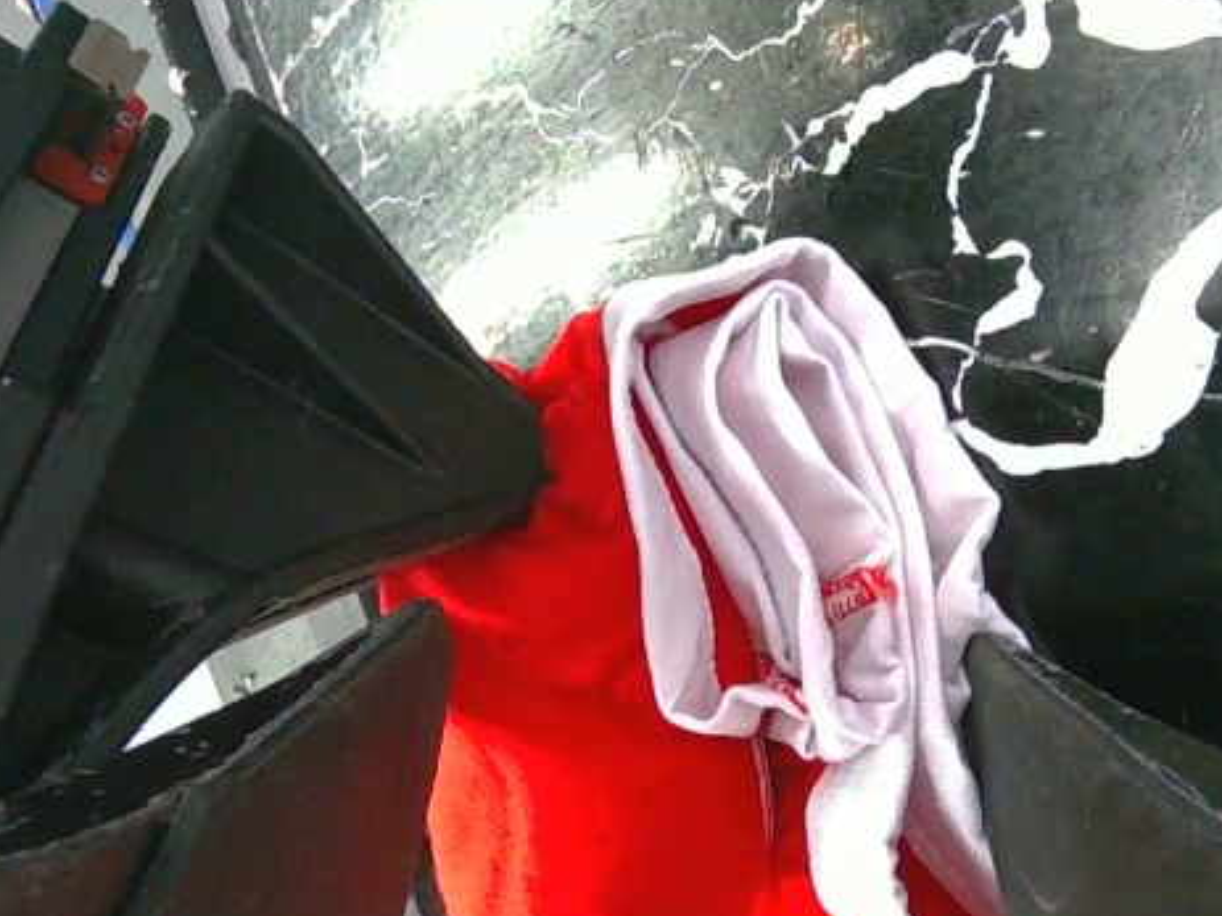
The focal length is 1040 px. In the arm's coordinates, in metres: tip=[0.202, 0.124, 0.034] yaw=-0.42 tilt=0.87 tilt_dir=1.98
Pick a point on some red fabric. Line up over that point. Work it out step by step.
Red fabric: pixel (611, 853)
Where the gripper would land: (694, 658)
Gap right in the picture ≈ -0.004 m
Gap up in the picture ≈ -0.028 m
Picture right, in the arm's axes = (cos(yaw), sin(yaw)) = (cos(-0.42), sin(-0.42)) = (0.913, -0.408)
Picture up, in the arm's axes = (-sin(yaw), cos(yaw)) = (0.408, 0.913)
Move = gap right · picture right + gap up · picture up = -0.004 · (0.913, -0.408) + (-0.028) · (0.408, 0.913) = (-0.015, -0.024) m
New position = tip + move = (0.202, 0.124) + (-0.015, -0.024) = (0.187, 0.100) m
Length of the move = √((-0.015)² + (-0.024)²) = 0.028 m
Lined up to begin with (within 0.02 m)? 0.028 ≥ 0.02, so no
